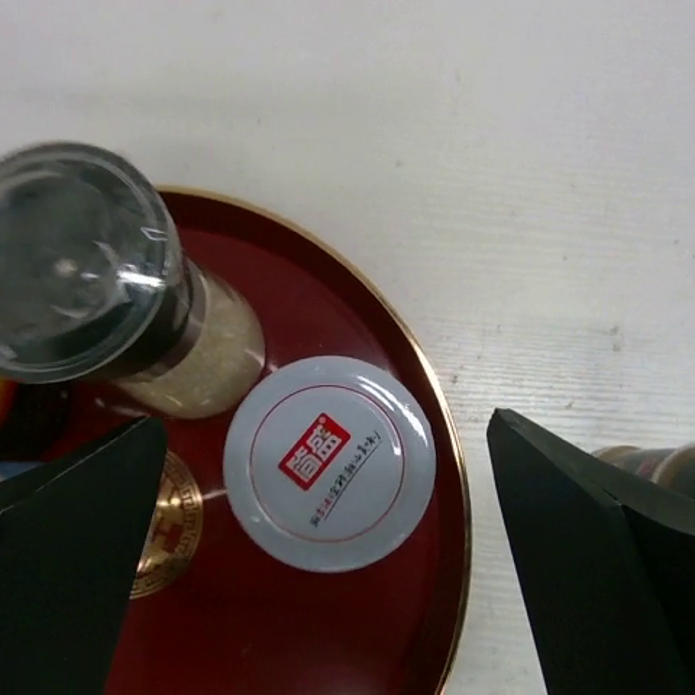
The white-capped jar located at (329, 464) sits 0.019 metres from the gripper's fingertips.
